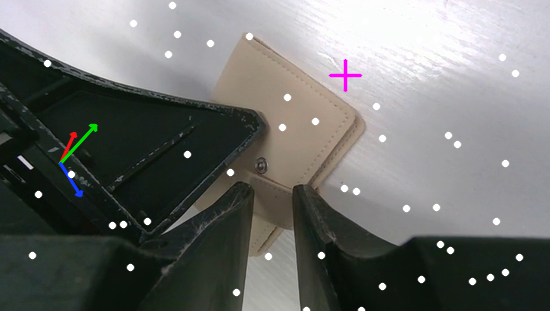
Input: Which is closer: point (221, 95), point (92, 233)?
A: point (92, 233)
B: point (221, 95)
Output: A
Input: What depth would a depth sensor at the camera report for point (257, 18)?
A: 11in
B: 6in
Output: B
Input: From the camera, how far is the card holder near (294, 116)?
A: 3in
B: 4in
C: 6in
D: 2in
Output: C
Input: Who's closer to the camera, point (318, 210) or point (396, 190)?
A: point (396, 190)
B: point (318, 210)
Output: B
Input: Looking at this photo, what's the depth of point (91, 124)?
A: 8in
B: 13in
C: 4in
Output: C
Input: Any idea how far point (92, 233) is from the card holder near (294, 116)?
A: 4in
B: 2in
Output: A
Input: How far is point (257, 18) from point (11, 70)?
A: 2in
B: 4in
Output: B
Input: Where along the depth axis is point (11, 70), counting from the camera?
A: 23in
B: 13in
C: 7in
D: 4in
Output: D
